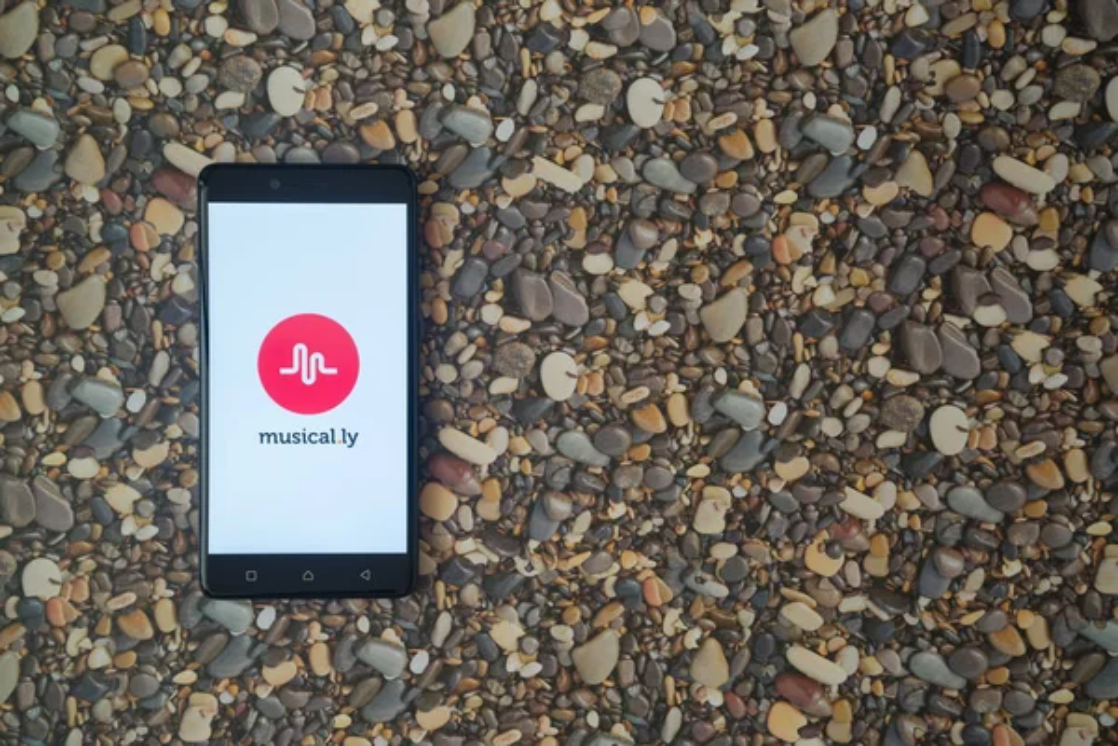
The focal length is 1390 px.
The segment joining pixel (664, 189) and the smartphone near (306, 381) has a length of 14.4 cm.
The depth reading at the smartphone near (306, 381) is 48.9 cm.
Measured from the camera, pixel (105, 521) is 49.4 cm away.
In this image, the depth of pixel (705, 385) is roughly 49.2 cm.
